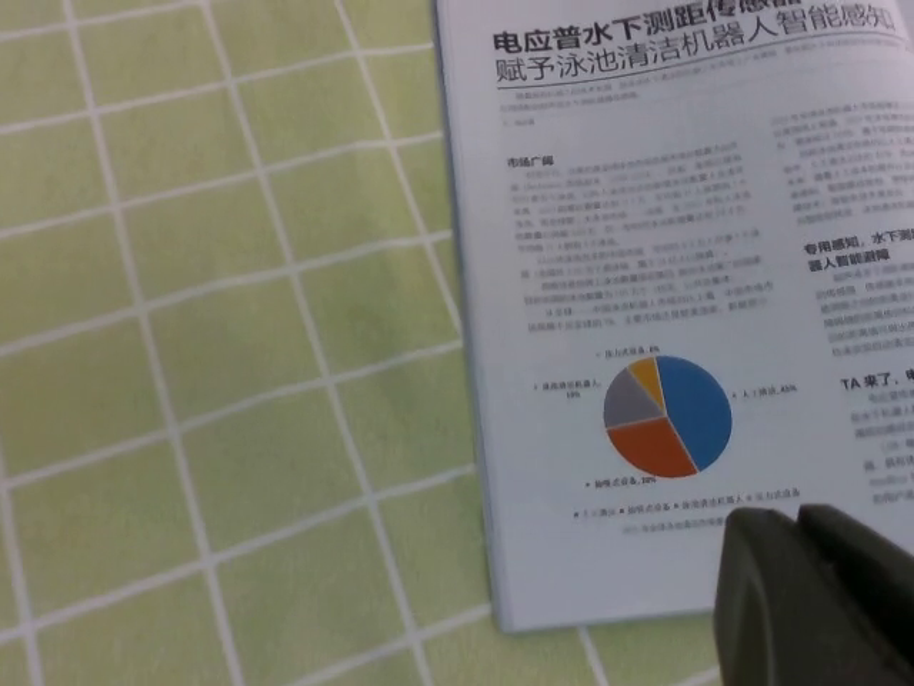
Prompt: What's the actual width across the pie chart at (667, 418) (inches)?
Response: Somewhere near 1.8 in.

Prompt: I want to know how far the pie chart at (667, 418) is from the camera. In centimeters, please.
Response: The depth is 30.5 cm.

